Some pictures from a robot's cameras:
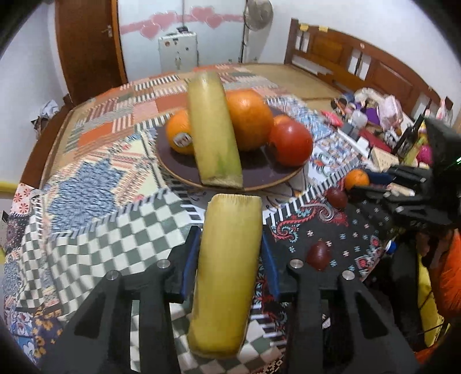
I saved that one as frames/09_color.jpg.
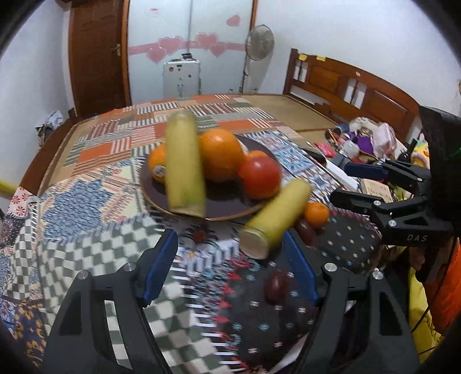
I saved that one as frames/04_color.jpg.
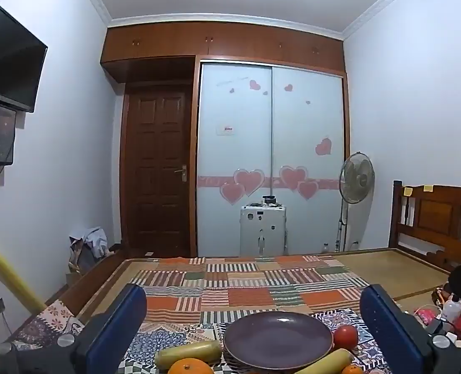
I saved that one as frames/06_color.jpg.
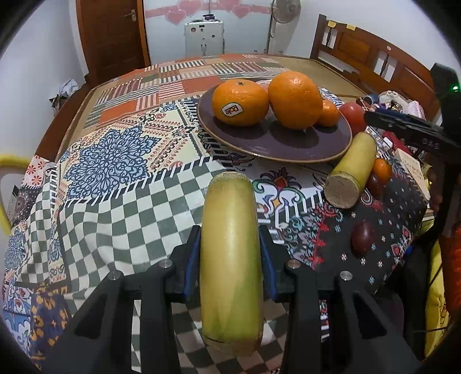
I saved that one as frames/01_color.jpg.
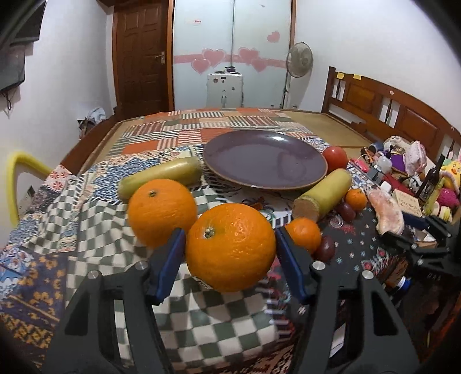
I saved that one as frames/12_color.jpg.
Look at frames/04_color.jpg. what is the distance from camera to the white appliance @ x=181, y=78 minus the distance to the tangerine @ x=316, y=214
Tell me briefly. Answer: 1237 millimeters, approximately.
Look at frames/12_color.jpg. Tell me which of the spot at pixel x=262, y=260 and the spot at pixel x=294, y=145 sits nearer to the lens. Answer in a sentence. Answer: I'd say the spot at pixel x=262, y=260.
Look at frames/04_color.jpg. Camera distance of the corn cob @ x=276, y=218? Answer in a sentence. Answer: It's 162 millimeters away.
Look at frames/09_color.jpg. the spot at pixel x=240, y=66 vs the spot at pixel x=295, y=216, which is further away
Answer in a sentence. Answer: The spot at pixel x=240, y=66 is further.
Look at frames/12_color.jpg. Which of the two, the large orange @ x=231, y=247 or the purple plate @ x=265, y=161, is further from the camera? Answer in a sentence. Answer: The purple plate is the farther one.
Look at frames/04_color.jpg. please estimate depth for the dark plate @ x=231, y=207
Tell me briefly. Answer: Roughly 191 millimeters from the viewpoint.
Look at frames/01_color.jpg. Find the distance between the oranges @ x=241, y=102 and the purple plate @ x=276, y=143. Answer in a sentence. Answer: My estimate is 55 millimeters.
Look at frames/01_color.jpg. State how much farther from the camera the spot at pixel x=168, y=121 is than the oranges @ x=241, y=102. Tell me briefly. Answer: 61 millimeters farther.
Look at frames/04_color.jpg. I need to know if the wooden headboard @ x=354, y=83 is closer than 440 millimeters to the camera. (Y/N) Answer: N
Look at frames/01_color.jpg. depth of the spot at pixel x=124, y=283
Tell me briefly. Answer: Approximately 62 millimeters.
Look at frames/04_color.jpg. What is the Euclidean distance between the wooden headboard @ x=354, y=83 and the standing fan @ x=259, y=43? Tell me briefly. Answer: 1000 millimeters
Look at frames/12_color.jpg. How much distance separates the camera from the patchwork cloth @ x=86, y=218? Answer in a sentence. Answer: Its depth is about 164 millimeters.
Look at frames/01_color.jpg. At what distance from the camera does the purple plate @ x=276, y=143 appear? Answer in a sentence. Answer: It's roughly 175 millimeters from the lens.
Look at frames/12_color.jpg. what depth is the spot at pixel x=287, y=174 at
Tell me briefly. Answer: Approximately 245 millimeters.
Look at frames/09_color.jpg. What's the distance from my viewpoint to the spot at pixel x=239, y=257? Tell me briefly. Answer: 89 millimeters from the camera.
